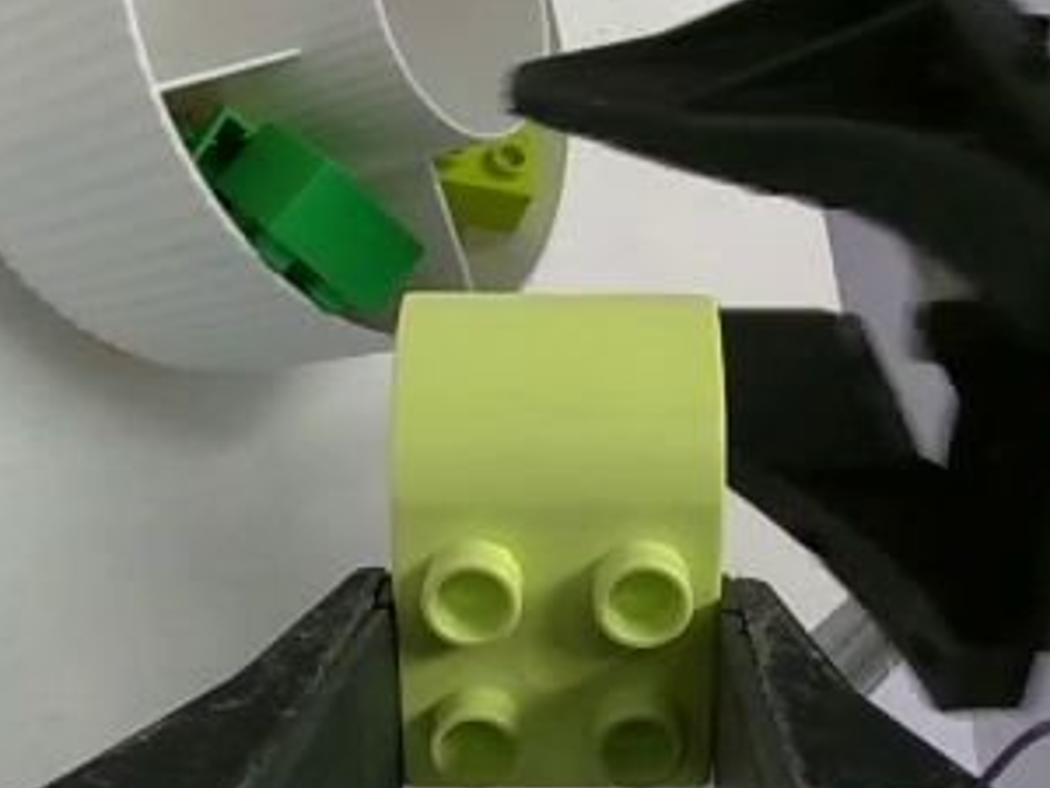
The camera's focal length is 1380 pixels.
> How wide is the pale green lego near 561,460 from the gripper's point of view (cm)? Use a full sentence.
The width across the pale green lego near 561,460 works out to 3.1 centimetres.
> What's your best estimate of how long the pale green lego near 561,460 is (cm)? Use a full sentence.
The longest side of the pale green lego near 561,460 is approximately 4.9 centimetres.
> Please report the distance between the lens and the pale green lego near 561,460. I need it in cm. Use a full sentence.
The estimated depth of the pale green lego near 561,460 from the camera is 13.0 centimetres.
